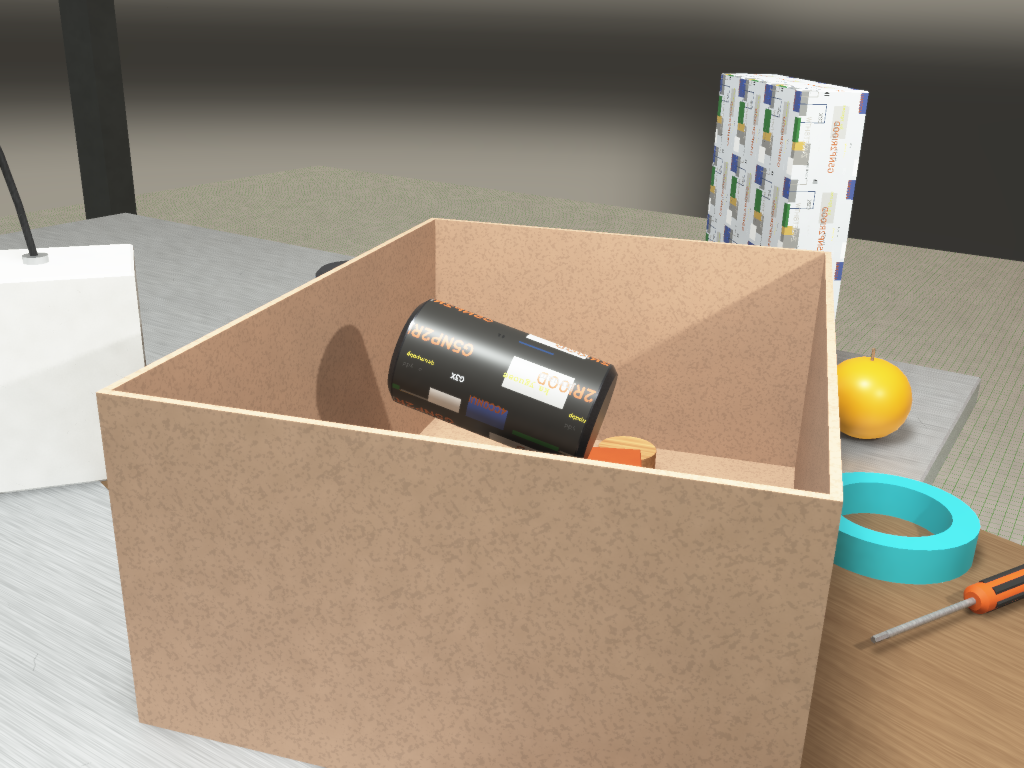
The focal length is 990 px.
Input: How far apart are the can at column 500, row 381 and the screwdriver at column 974, row 599 in real space, point to point (meters)? Answer in JSON.
Output: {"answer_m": 0.304}
Input: Please give distance of pixel column 769, row 742 from pixel column 929, row 547. Report lengths in meters. Answer in JSON.
Output: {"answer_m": 0.276}
Input: From the viewpoint of this shot, is the can at column 500, row 381 under 0.8 m away? Answer in JSON.
Output: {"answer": true}
